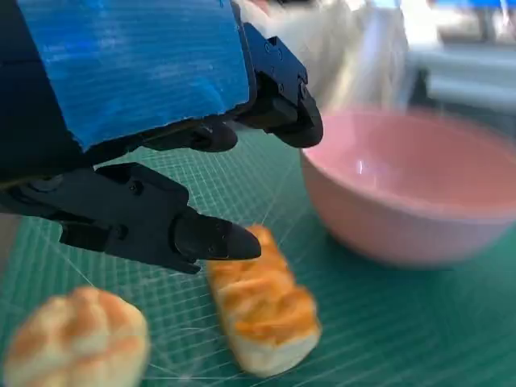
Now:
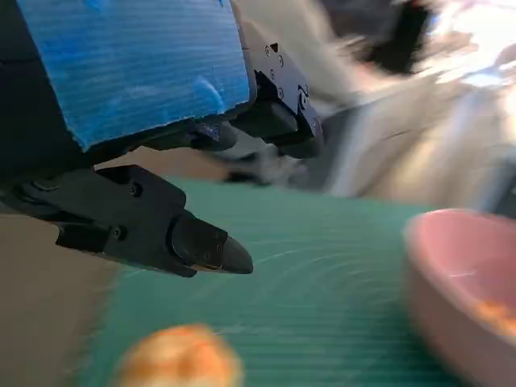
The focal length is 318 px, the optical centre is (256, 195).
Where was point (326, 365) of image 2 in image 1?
hidden
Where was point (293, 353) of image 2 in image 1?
hidden
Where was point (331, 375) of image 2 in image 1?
hidden
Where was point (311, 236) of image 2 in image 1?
[233, 171]
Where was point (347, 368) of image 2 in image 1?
hidden
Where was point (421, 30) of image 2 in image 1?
out of view
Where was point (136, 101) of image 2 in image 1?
on the gripper
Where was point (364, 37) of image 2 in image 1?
out of view
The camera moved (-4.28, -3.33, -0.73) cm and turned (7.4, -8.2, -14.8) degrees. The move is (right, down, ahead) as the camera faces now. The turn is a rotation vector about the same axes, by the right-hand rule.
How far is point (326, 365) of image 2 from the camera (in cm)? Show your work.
Same point in image 1: hidden, so can't triangulate
Depth ≈ 26.7 cm
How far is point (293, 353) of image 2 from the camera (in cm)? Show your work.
Same point in image 1: hidden, so can't triangulate
Depth ≈ 27.1 cm
